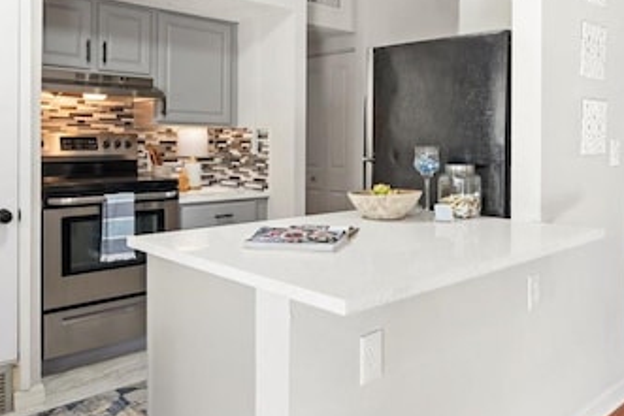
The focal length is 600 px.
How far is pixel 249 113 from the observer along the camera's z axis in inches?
166

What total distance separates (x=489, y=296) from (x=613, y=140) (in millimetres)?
1267

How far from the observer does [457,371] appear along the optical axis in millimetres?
1840

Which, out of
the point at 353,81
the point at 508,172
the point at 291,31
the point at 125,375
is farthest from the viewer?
the point at 353,81

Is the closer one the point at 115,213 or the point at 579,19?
the point at 579,19

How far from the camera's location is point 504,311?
6.65ft

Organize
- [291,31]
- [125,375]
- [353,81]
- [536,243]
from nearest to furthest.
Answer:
1. [536,243]
2. [125,375]
3. [291,31]
4. [353,81]

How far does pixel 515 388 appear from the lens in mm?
2110

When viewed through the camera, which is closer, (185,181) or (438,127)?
(438,127)

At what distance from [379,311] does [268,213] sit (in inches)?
101

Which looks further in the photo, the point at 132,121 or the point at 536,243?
the point at 132,121

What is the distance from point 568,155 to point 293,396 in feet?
5.31

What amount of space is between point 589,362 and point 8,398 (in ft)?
8.36

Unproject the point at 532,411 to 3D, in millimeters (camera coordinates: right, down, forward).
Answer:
(791, 718, 2212)

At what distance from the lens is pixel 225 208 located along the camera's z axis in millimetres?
3862

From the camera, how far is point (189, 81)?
159 inches

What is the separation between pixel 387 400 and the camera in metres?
1.63

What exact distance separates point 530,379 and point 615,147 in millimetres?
1208

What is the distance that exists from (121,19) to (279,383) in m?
2.93

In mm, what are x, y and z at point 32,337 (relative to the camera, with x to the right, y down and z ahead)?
(-1298, 595, 2932)

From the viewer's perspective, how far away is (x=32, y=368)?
9.63 ft

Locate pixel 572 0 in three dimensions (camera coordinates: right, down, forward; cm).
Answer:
(107, -85, 236)

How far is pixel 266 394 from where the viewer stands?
1436 mm
